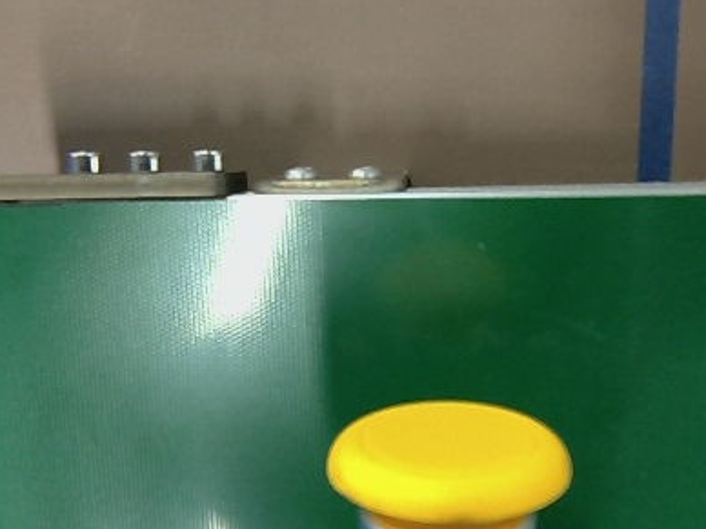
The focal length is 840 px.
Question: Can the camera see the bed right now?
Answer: no

Question: Work out how far point (215, 62) is from the camera's viewpoint. A rough figure will do. Don't use digits.
Answer: twenty-six centimetres

Question: Estimate depth: point (535, 339). A rough figure will do. Don't use digits.
Answer: nineteen centimetres

